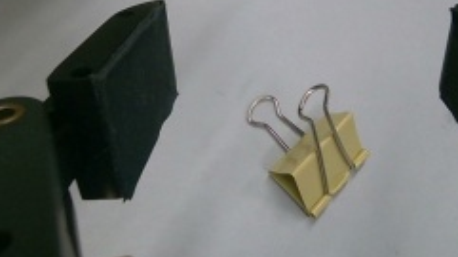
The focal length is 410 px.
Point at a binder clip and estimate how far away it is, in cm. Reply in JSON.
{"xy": [310, 172], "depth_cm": 17.3}
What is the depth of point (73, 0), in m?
0.200
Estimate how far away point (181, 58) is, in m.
0.201
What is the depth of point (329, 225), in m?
0.182
